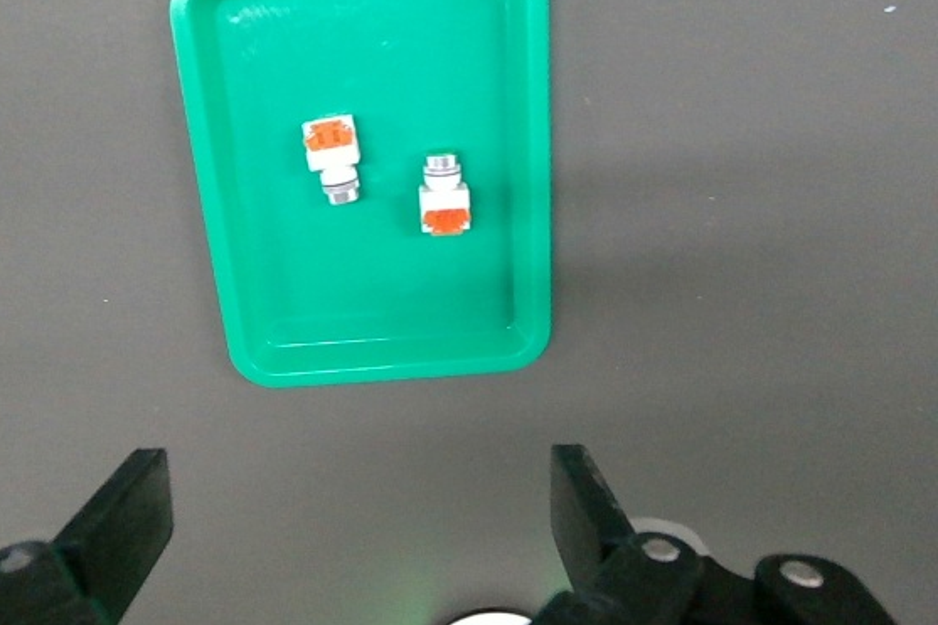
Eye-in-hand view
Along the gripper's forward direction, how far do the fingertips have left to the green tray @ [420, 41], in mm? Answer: 342 mm
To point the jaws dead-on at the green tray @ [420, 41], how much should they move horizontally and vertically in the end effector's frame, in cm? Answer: right: 2.2 cm and up: 18.4 cm
